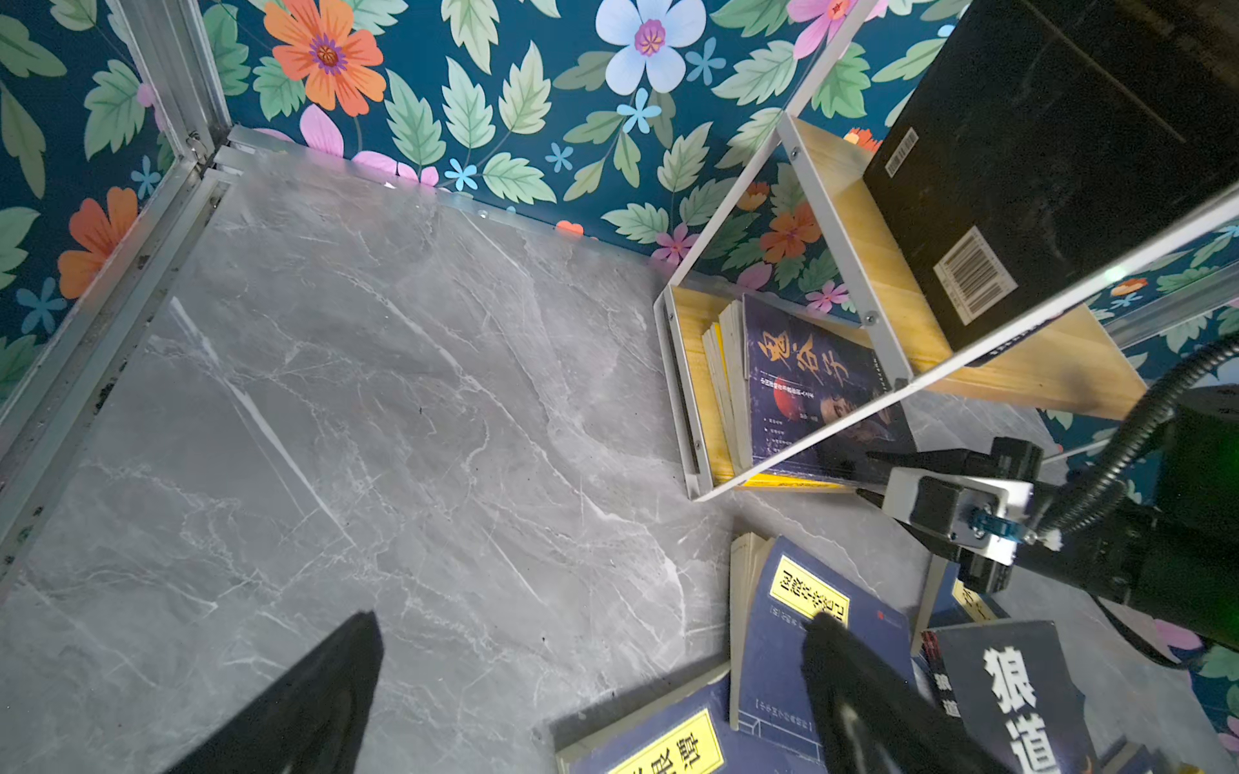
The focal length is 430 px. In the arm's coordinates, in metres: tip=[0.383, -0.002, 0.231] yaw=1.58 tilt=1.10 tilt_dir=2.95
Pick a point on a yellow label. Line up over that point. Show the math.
Yellow label: pixel (686, 751)
Spot straight below the gripper: (460, 687)
Error right in the picture: about 0.146 m
Error up in the picture: about -0.032 m
Picture right, in the arm's axes = (cos(yaw), sin(yaw)) = (cos(1.58), sin(1.58)) = (-0.009, 1.000)
Picture up, in the arm's axes = (-sin(yaw), cos(yaw)) = (-1.000, -0.009)
Move = error right * picture right + error up * picture up = 0.146 * (-0.009, 1.000) + (-0.032) * (-1.000, -0.009) = (0.031, 0.146) m
Goal = tip + move = (0.383, -0.002) + (0.031, 0.146) = (0.414, 0.144) m
Distance to move = sqrt(0.031^2 + 0.146^2) = 0.149 m
Lined up already (within 0.02 m)? 0.149 >= 0.02, so no
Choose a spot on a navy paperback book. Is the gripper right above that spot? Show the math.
Navy paperback book: pixel (815, 375)
Spot straight below the gripper: (460, 687)
Error right in the picture: about 0.281 m
Error up in the picture: about 0.232 m
Picture right, in the arm's axes = (cos(yaw), sin(yaw)) = (cos(1.58), sin(1.58)) = (-0.009, 1.000)
Picture up, in the arm's axes = (-sin(yaw), cos(yaw)) = (-1.000, -0.009)
Move = error right * picture right + error up * picture up = 0.281 * (-0.009, 1.000) + 0.232 * (-1.000, -0.009) = (-0.235, 0.279) m
Goal = tip + move = (0.383, -0.002) + (-0.235, 0.279) = (0.148, 0.277) m
Distance to move = sqrt((-0.235)^2 + 0.279^2) = 0.365 m
Lined up (within 0.02 m)? 0.365 >= 0.02, so no
